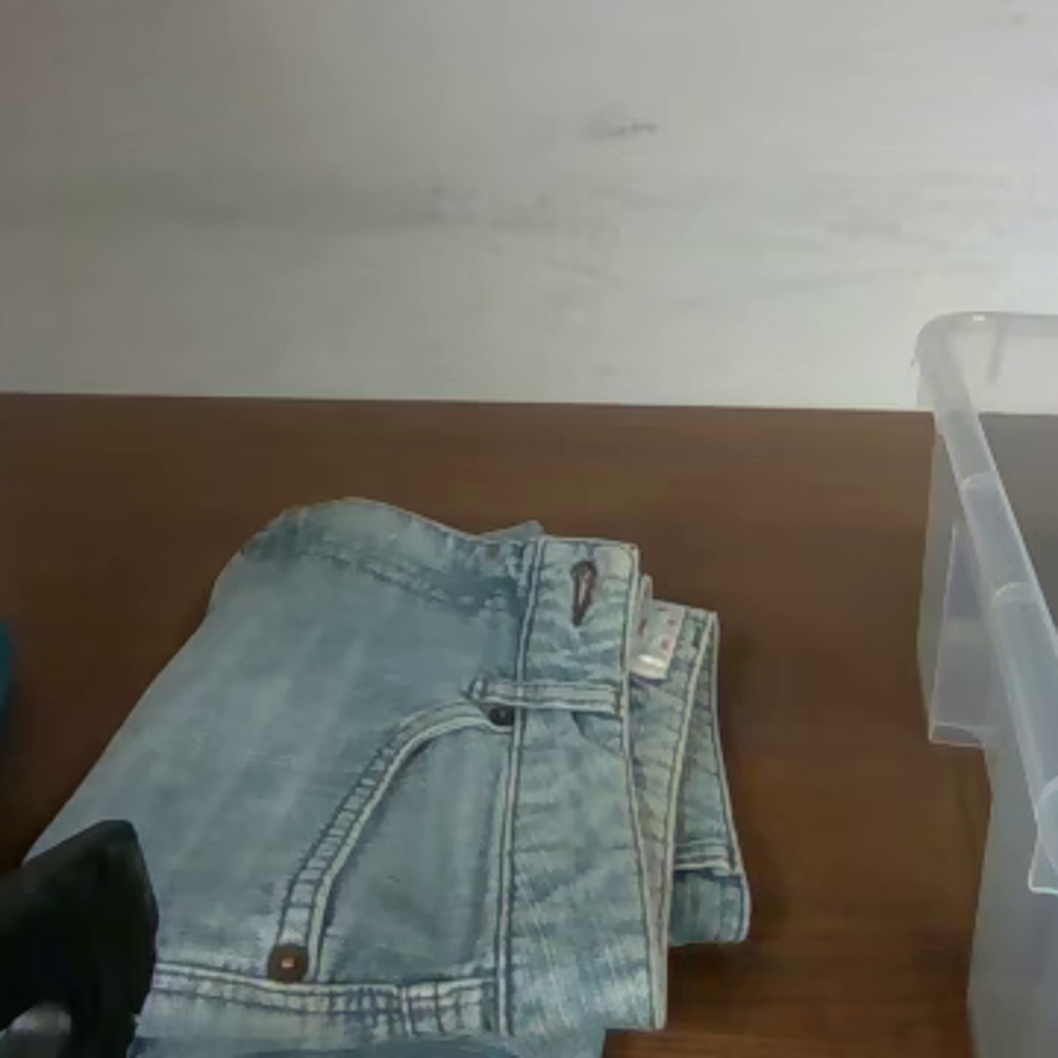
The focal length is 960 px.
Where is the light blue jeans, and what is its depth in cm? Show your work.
Pixel: (421, 797)
Edge pixels: (89, 777), (724, 777)
Apparent size = 724 - 89 = 635 px
Actual size ≈ 19.7 cm
Depth = focal length × actual size / apparent size = 960 × 19.7 / 635 = 29.8 cm
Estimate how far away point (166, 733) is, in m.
0.300
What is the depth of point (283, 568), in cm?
36.7
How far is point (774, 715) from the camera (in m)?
0.371
